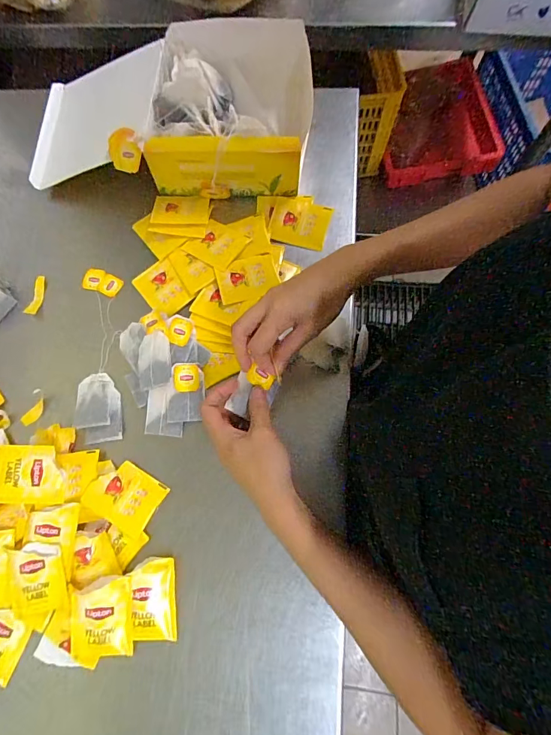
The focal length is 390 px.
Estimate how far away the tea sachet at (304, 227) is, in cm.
48.1
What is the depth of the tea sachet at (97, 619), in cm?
36.4
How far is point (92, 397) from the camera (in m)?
0.433
